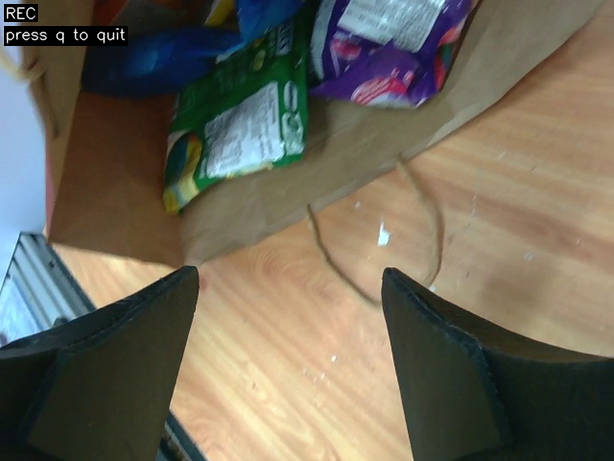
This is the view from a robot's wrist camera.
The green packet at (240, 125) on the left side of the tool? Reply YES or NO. YES
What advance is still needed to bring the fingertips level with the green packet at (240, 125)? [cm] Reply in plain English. 15.6 centimeters along the approach axis.
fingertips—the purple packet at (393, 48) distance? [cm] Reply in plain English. The fingertips are 14.0 centimeters from the purple packet at (393, 48).
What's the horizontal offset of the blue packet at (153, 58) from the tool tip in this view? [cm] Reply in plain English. Roughly 10.0 centimeters to the left for the blue packet at (153, 58).
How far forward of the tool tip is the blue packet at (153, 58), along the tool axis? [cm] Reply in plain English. Roughly 17.8 centimeters ahead of the tips.
